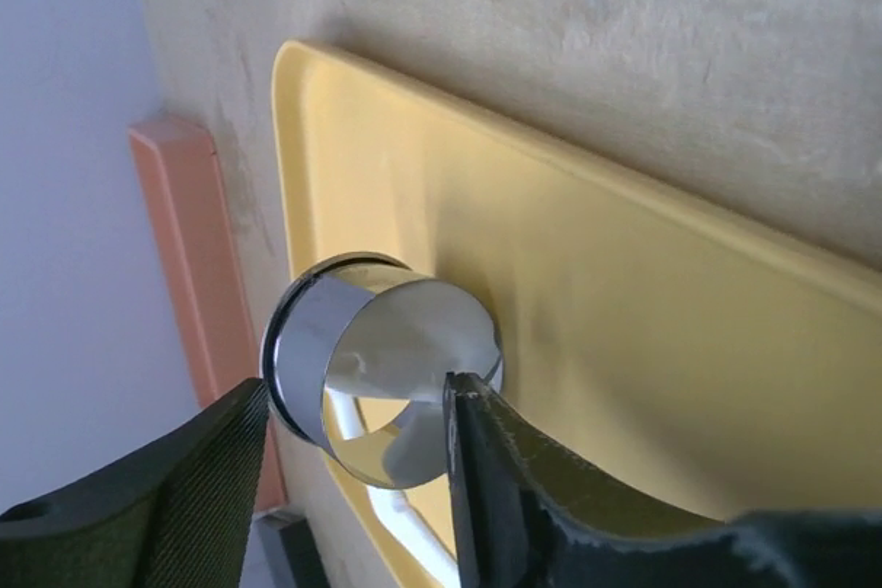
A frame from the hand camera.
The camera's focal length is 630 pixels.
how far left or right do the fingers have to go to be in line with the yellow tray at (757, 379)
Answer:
right: 6.7 cm
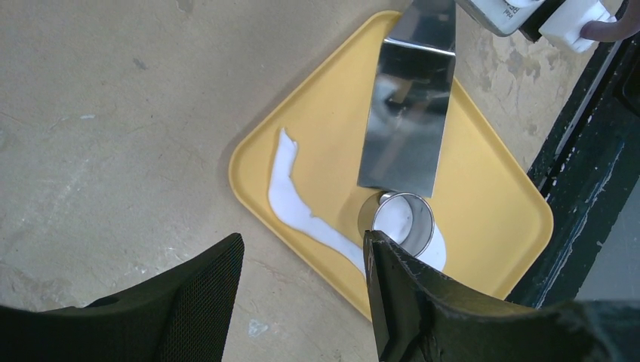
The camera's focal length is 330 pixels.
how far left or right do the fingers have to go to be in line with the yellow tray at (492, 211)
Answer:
right: 18.8 cm
